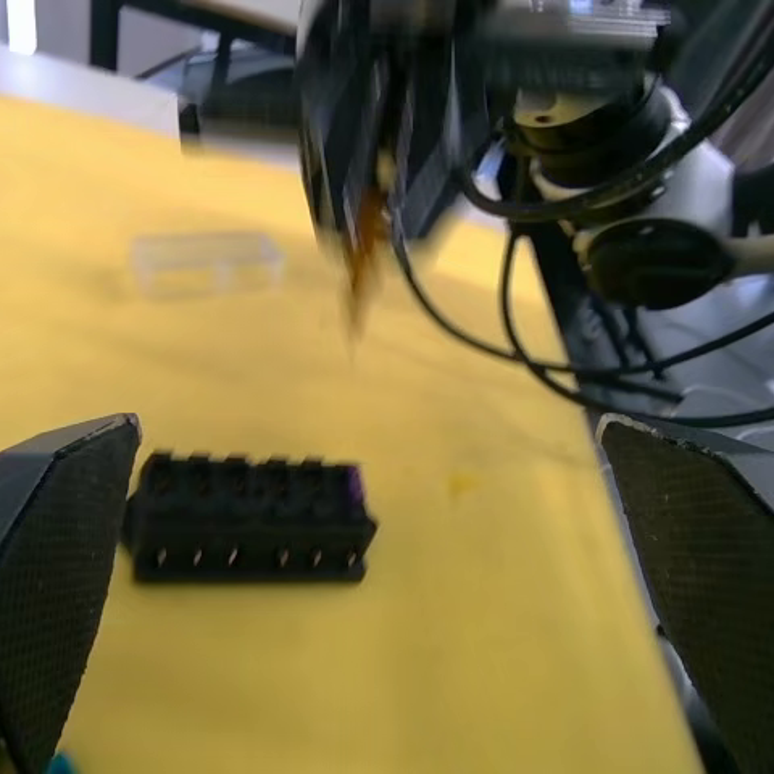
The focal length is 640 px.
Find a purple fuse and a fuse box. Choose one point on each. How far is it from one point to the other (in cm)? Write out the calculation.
Purple fuse: at (353, 482), depth ≈ 24.9 cm
Fuse box: at (250, 516), depth ≈ 22.8 cm
Gap across the image ≈ 3.9 cm
Depth gap = 24.9 − 22.8 = 2.1 cm
Distance = √(gap across the image² + depth gap²) = √(3.9² + 2.1²) = 4.4 cm
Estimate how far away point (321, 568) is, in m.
0.245
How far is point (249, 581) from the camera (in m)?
0.243
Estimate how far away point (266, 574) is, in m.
0.241
